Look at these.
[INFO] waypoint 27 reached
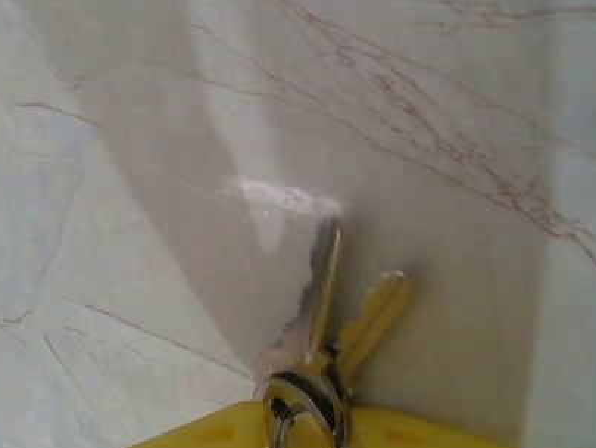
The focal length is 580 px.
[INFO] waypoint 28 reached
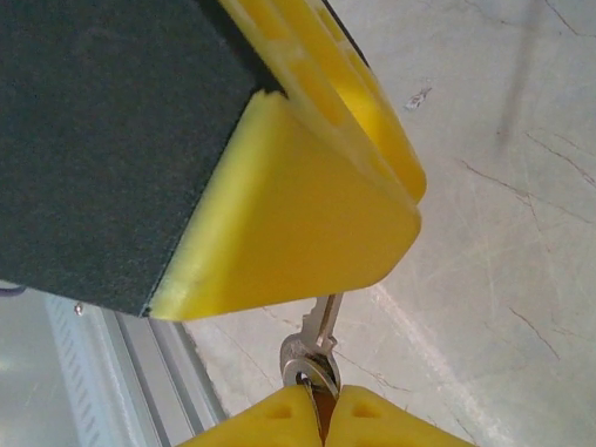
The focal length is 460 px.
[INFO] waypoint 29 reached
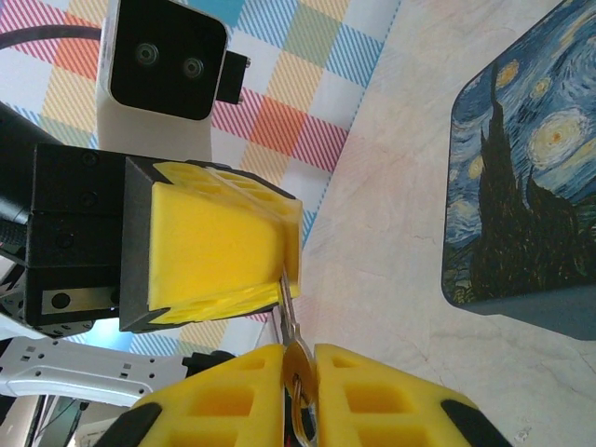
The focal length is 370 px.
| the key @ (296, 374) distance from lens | 90 mm |
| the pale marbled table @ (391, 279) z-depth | 360 mm |
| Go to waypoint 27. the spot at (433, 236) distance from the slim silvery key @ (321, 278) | 18 mm |
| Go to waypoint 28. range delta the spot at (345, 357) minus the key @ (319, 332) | 81 mm |
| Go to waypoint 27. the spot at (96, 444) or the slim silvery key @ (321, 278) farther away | The spot at (96, 444) |
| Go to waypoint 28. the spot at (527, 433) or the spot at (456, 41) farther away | The spot at (456, 41) |
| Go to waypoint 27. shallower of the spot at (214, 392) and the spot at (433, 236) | The spot at (433, 236) |
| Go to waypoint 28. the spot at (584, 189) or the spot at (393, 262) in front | The spot at (393, 262) |
